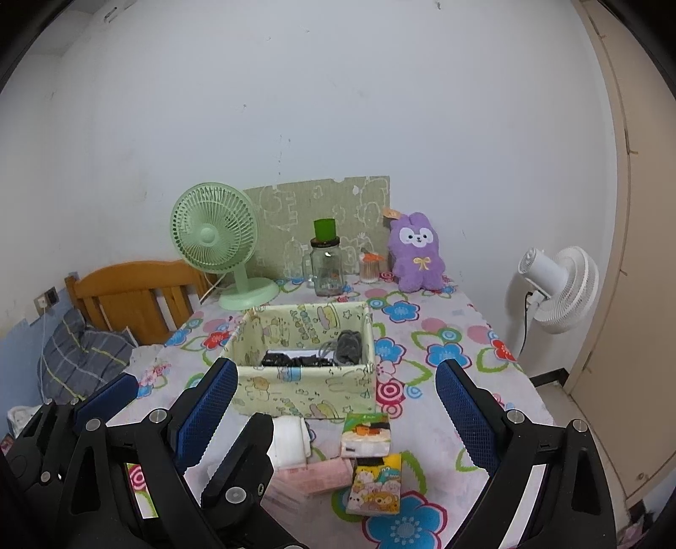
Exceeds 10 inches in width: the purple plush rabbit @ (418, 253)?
no
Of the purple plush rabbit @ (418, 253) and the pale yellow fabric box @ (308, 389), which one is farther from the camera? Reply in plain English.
Probably the purple plush rabbit.
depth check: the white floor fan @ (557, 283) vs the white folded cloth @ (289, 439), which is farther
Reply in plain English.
It's the white floor fan.
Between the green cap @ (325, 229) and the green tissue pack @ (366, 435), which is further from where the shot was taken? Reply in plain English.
The green cap is further away.
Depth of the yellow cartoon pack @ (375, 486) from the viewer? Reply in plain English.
Estimated at 7.9 inches.
